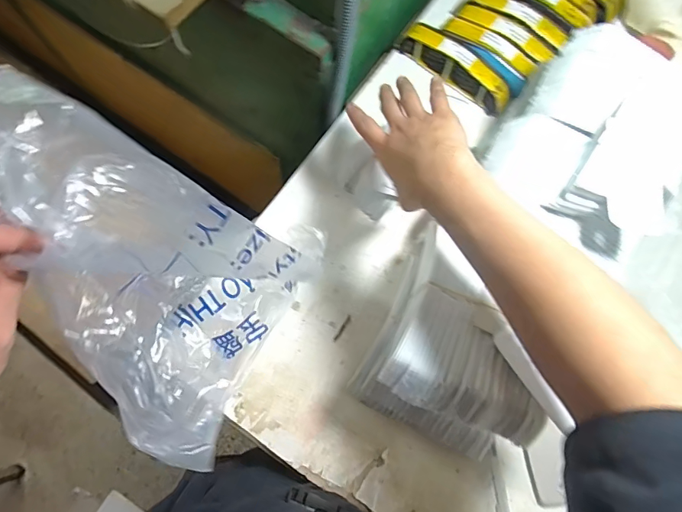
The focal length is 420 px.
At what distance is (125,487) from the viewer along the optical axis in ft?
4.295

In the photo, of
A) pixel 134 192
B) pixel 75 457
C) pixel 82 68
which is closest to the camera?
pixel 134 192

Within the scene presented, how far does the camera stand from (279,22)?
1.617ft

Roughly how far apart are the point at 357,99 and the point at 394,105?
6.94 inches

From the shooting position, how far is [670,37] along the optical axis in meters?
0.581

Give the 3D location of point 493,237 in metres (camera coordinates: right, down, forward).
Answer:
(0.106, -0.013, 0.294)

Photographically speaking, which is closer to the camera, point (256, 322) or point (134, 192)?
point (134, 192)

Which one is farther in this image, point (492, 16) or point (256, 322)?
point (492, 16)

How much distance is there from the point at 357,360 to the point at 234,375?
0.154 m

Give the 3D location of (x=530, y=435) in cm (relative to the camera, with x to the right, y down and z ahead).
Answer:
(16.0, 15.2, 35.8)

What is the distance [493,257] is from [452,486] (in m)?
0.322

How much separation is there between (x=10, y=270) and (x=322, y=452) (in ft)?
1.204

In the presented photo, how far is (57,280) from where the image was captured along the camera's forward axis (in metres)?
0.313

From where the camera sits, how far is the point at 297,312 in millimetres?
532

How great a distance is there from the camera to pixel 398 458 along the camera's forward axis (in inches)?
19.08

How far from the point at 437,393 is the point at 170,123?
143.1 centimetres

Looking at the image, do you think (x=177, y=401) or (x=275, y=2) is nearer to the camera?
(x=177, y=401)

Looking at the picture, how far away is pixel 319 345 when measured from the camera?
1.720ft

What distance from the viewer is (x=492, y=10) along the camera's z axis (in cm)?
60.6

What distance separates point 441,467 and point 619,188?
0.354m

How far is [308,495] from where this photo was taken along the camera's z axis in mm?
423

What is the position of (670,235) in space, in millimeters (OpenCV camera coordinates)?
(371, -23, 477)

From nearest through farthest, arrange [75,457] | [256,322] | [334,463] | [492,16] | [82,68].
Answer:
[256,322] → [334,463] → [492,16] → [75,457] → [82,68]
